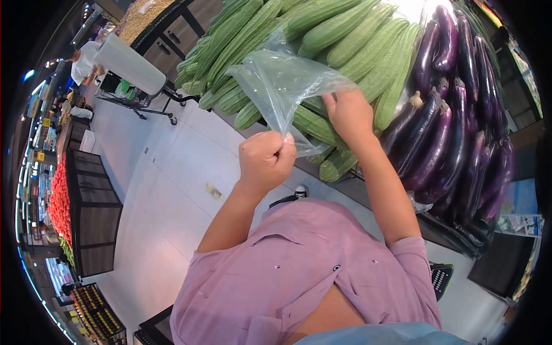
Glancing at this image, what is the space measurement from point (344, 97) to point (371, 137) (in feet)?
0.284

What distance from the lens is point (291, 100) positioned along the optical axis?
0.234 m

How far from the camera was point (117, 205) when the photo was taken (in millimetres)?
1670

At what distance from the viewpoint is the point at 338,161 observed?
403 mm

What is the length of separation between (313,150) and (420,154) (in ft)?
0.980

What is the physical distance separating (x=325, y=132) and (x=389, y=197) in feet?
0.572

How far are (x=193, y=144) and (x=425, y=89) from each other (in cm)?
173.3

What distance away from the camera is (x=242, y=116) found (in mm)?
452

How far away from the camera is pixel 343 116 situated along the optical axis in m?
0.282

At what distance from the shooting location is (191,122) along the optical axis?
1590 millimetres

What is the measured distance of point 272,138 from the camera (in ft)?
0.782

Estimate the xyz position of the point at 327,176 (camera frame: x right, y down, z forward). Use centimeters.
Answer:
(11.2, 0.4, 40.8)

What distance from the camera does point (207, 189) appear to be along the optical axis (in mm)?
1467

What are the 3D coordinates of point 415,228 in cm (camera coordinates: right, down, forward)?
(26.1, 10.4, 25.7)

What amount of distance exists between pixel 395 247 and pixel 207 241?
36.1 centimetres

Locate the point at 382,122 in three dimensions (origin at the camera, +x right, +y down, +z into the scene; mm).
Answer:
(228, -116, 335)

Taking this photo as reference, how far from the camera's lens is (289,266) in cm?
20.7
